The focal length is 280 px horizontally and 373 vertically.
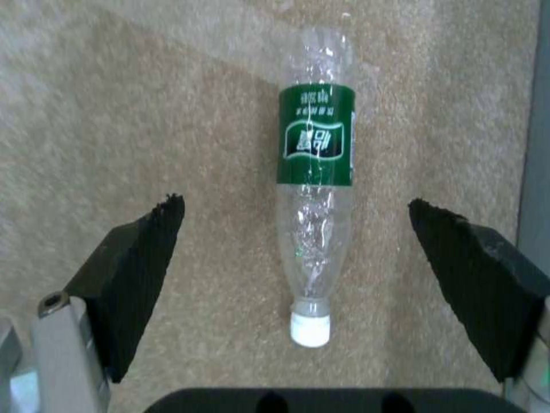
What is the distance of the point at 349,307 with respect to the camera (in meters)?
0.260

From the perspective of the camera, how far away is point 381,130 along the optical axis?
28.0 centimetres

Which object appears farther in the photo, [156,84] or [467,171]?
[467,171]

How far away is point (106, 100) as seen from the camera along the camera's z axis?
0.757ft

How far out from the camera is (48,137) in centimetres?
22.1

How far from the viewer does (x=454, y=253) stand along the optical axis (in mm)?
98

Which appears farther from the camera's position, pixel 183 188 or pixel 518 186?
pixel 518 186

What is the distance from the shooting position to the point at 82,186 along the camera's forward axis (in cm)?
22.3

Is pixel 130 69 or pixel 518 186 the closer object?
pixel 130 69

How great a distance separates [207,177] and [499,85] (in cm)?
33.2

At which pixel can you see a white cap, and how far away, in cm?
[310,331], 21.8 cm

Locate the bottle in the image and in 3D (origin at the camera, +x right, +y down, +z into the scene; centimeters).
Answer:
(313,230), at (2.8, 1.2, 20.7)

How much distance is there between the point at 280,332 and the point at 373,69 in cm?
21.4

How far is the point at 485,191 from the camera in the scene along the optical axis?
0.982 feet

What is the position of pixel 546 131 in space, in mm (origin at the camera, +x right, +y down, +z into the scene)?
(286, -61, 292)

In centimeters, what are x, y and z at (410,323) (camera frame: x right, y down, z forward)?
(13.2, 8.4, 27.1)

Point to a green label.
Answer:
(315, 136)

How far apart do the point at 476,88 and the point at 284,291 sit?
0.272 meters

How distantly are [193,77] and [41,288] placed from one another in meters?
0.174

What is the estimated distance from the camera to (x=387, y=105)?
0.930ft
